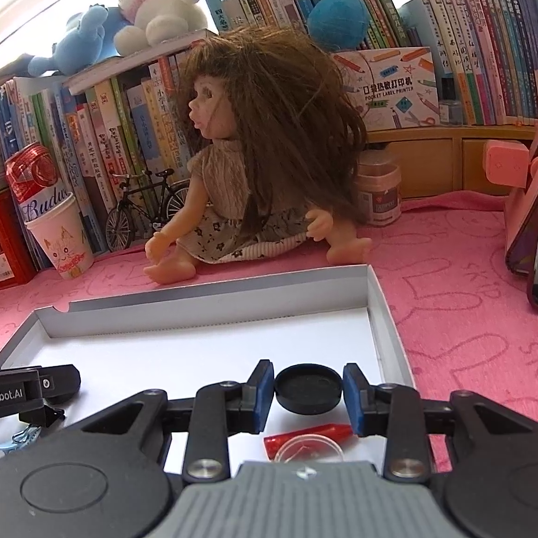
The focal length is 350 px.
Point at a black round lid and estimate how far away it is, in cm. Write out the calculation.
Location: (309, 385)
Edges: (308, 363), (308, 415)
Size in pixels = 415 - 363 = 52 px
Real size: about 2.4 cm
Distance from the camera = focal length * real size / size in pixels = 350 * 2.4 / 52 = 16.2 cm
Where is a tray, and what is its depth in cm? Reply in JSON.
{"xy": [218, 300], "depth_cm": 24.1}
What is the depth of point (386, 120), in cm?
35.7
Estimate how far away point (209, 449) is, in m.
0.064
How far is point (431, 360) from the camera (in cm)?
19.6
